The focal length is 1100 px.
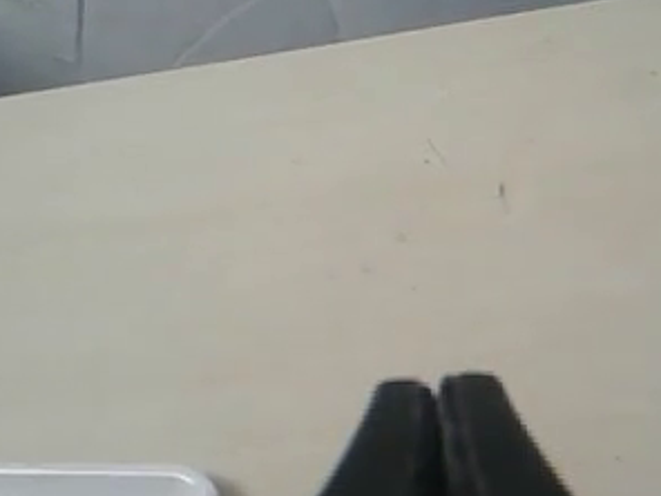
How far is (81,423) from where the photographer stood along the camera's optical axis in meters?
0.546

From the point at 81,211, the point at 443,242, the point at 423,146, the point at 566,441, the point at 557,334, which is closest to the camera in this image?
the point at 566,441

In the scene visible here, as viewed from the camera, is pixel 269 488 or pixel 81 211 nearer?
pixel 269 488

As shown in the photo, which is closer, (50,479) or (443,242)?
(50,479)

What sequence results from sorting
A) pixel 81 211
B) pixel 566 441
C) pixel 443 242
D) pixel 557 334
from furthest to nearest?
pixel 81 211
pixel 443 242
pixel 557 334
pixel 566 441

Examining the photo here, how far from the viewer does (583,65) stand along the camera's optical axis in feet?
2.136

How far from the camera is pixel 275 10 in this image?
3.057ft

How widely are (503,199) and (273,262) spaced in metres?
0.127

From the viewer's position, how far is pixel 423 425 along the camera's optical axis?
0.340ft

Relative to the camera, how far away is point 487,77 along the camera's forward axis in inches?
26.49

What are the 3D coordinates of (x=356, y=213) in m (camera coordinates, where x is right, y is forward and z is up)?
(0.014, 0.607, 0.019)

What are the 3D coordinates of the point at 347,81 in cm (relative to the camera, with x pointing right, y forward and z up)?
(1.1, 71.6, 10.9)

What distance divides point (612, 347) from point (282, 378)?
155 mm

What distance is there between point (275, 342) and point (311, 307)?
27mm

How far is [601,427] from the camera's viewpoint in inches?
17.72

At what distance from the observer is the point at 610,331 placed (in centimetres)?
48.7

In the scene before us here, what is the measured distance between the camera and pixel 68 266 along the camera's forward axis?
0.649 meters

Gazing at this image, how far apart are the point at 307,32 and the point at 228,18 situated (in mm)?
69

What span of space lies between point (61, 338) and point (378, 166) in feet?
0.640

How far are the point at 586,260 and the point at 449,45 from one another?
23.8 cm

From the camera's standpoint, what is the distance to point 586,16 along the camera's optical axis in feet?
2.278

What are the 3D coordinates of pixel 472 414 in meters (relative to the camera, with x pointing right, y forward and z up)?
(0.014, 0.106, -0.016)

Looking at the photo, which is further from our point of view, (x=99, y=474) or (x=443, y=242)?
(x=443, y=242)
